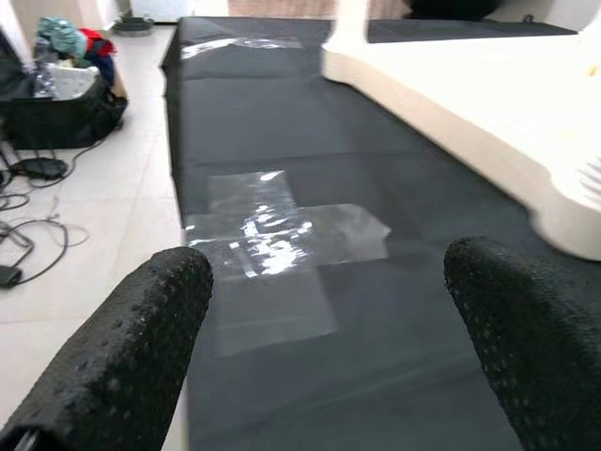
The front-to-back separation from the spot at column 377, row 313 back to the spot at column 219, row 181 is 9 cm.
Looking through the camera, the spot at column 42, row 254 is about 115 cm away.
The spot at column 388, row 371 has a depth from the camera of 17 cm.
The depth of the spot at column 29, row 221 is 126 cm.
Along the camera's viewing axis, the spot at column 308, row 234 is 24 cm out.
